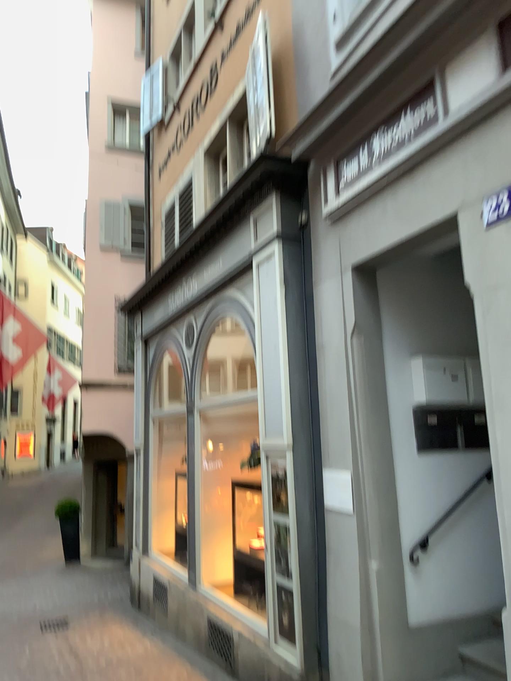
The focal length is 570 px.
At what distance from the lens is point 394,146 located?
139 inches

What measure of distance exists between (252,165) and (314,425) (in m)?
2.21

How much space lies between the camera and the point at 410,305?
14.0 ft

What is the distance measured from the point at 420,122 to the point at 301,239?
1.65 m

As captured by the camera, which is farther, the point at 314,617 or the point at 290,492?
the point at 290,492

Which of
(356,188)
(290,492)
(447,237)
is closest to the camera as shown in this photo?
(447,237)

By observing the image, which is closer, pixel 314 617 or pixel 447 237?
pixel 447 237

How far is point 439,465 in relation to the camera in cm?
405

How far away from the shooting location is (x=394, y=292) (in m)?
4.22

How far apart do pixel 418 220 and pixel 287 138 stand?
139 cm

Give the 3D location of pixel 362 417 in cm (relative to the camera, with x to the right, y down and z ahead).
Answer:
(74, 58, 391)

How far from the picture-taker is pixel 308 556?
4180 millimetres

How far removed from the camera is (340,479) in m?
4.00

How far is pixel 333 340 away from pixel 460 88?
73.8 inches

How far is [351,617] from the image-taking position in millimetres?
3760

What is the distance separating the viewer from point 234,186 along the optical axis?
491 centimetres

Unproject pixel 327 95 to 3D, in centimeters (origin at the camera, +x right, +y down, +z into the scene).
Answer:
(49, -161, 382)

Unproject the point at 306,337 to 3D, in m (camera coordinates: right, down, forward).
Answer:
(0.42, 0.04, 4.60)

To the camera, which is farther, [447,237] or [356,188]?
[356,188]

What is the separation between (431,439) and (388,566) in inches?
36.5

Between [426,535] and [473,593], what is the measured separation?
1.86 feet

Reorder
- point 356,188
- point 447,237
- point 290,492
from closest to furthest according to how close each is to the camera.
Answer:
point 447,237, point 356,188, point 290,492

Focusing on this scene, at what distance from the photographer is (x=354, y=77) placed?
3.54 meters
